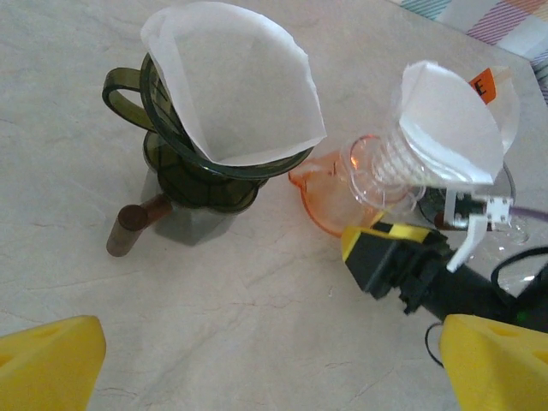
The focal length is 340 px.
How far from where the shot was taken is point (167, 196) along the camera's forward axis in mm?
233

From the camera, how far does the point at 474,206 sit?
0.29 meters

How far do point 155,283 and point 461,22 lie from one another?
0.76 meters

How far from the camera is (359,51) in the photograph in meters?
0.54

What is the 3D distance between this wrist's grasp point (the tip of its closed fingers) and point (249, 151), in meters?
0.16

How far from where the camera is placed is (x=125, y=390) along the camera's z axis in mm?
263

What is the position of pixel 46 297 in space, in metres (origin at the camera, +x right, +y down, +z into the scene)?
(-0.177, 0.072, 0.265)

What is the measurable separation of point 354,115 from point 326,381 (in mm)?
343

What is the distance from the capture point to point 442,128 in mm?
258

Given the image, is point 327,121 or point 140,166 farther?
point 327,121

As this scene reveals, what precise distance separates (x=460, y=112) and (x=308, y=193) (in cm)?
18.0

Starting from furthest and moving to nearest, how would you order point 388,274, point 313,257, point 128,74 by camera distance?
point 313,257 → point 388,274 → point 128,74

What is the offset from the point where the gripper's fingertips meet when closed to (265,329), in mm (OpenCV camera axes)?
(-4, 83, 230)

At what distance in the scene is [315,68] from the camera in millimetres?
482

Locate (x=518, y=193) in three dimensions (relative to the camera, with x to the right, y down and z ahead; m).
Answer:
(0.423, -0.022, 0.564)

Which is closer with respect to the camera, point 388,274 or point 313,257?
point 388,274

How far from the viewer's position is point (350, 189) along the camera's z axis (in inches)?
16.58

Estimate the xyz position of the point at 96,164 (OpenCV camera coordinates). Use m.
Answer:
(-0.164, -0.040, 0.317)

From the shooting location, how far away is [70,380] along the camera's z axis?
79 millimetres

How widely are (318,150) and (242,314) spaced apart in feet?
0.73

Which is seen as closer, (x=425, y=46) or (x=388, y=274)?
(x=388, y=274)

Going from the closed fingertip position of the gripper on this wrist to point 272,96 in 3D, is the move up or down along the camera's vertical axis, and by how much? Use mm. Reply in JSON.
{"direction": "up", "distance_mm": 107}

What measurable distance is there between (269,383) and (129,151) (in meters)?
0.26

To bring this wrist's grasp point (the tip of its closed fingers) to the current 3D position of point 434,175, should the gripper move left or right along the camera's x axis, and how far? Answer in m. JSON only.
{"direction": "right", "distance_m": 0.129}

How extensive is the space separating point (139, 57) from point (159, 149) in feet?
0.65

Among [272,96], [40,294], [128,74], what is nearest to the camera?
[128,74]

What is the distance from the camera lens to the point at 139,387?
26.7 centimetres
